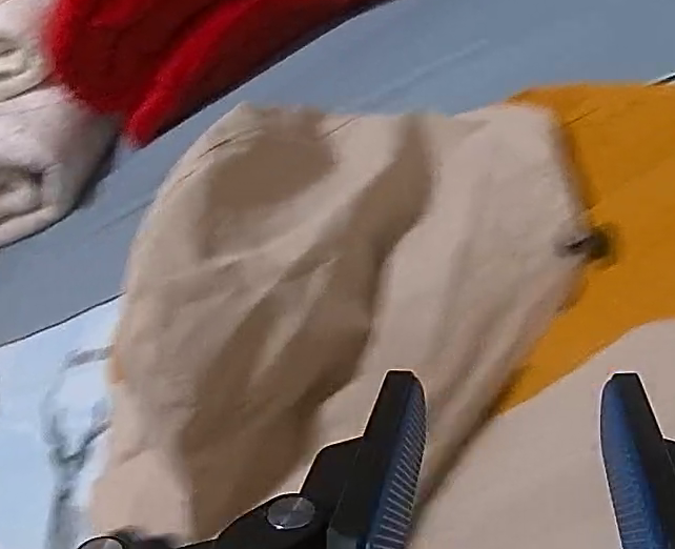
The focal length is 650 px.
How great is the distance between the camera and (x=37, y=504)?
0.59m

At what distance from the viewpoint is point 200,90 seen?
75.5 centimetres

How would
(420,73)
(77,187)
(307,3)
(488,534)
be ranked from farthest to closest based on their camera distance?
(77,187)
(307,3)
(420,73)
(488,534)

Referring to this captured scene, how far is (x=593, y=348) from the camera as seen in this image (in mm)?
301

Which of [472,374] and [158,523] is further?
[158,523]

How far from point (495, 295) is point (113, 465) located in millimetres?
343

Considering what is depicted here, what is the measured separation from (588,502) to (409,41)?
449mm

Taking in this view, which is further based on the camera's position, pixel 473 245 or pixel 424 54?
pixel 424 54

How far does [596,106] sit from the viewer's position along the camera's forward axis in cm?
37.7

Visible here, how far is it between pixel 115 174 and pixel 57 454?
0.39 m

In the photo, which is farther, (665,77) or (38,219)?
(38,219)

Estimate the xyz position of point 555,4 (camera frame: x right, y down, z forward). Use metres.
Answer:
(0.172, -0.222, 0.476)

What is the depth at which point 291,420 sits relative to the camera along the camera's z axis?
322 mm

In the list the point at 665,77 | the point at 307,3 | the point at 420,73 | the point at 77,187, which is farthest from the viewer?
the point at 77,187

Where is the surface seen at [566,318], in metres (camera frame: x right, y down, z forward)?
(0.116, 0.023, 0.317)

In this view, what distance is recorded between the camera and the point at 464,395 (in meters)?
0.32

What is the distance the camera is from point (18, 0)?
759mm

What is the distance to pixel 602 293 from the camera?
1.022 ft

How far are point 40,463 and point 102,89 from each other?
44.4 centimetres

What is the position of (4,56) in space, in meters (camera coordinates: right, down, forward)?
(-0.489, -0.283, 0.795)

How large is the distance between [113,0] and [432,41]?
1.181 feet

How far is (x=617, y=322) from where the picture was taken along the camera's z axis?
0.30 meters

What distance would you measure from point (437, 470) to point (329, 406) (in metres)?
0.06
